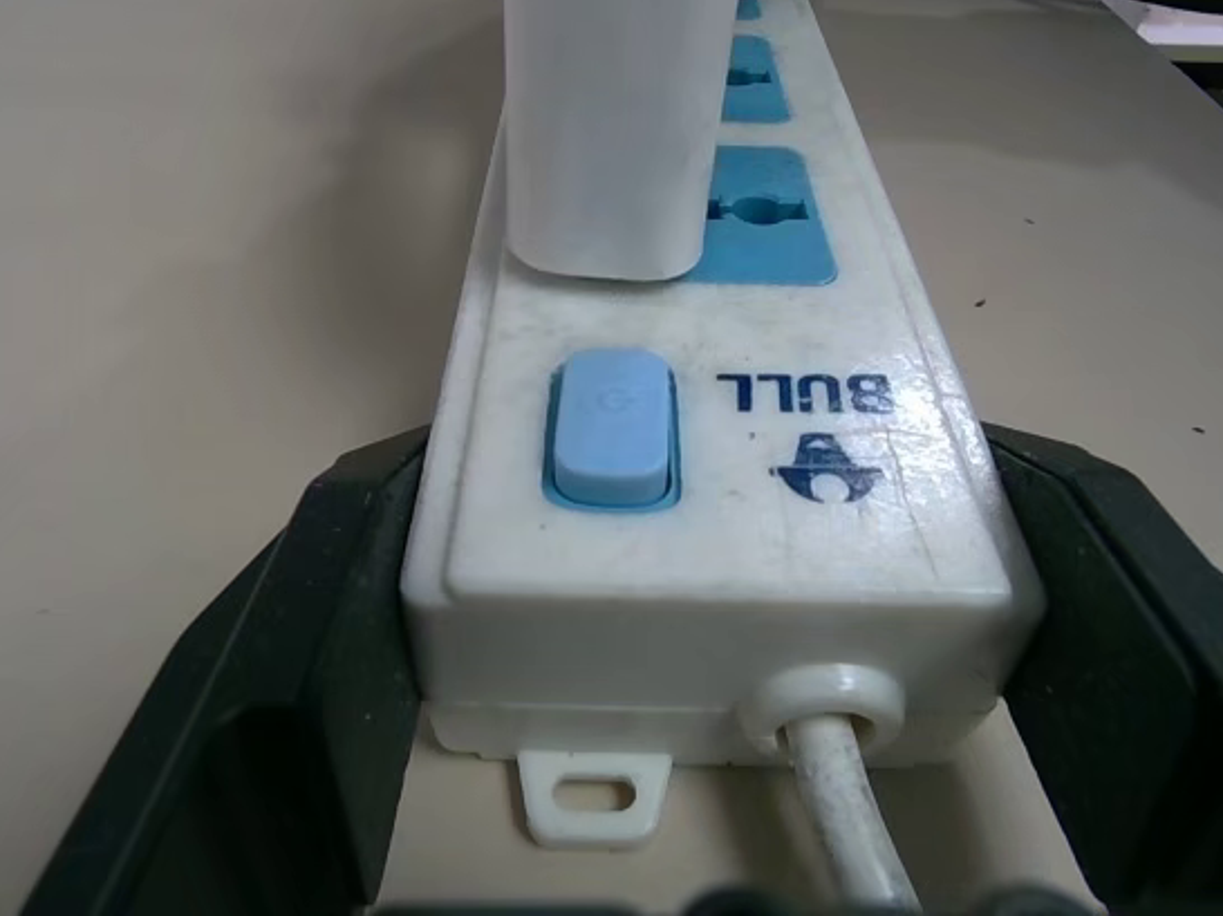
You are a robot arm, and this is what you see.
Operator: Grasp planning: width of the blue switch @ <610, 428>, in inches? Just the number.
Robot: 0.5
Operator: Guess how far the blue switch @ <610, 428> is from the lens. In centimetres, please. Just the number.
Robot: 8.4
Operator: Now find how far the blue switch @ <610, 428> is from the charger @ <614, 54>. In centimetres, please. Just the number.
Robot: 3.6
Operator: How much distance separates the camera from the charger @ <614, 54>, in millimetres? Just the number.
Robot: 85
